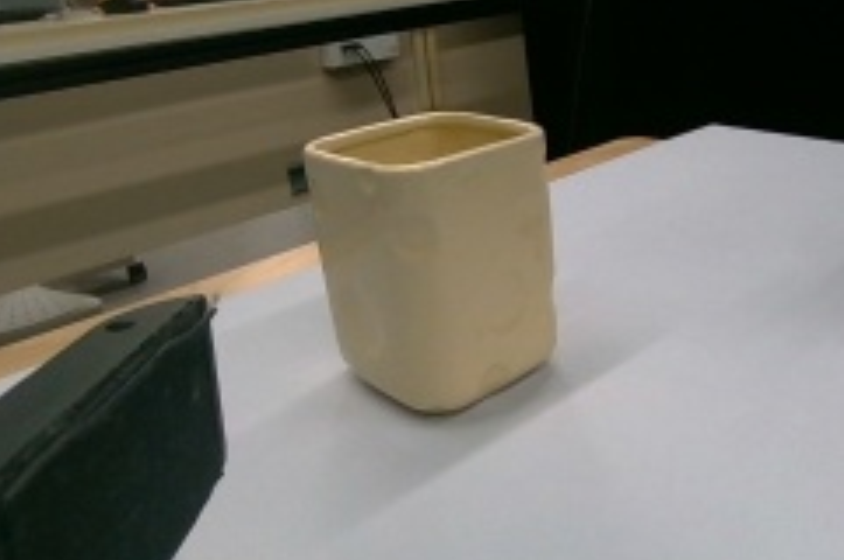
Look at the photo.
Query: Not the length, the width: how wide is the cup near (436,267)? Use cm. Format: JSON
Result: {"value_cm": 9.4}
